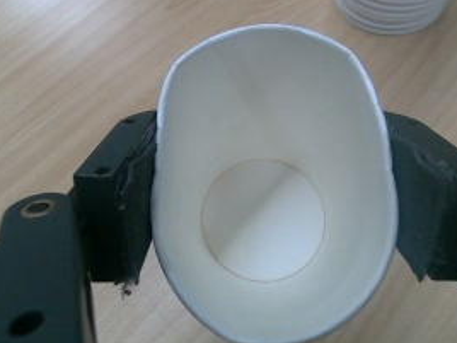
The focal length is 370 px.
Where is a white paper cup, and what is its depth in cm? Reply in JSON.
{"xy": [275, 198], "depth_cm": 13.3}
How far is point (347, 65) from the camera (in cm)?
10.2
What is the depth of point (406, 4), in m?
0.215
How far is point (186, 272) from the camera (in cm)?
9.1
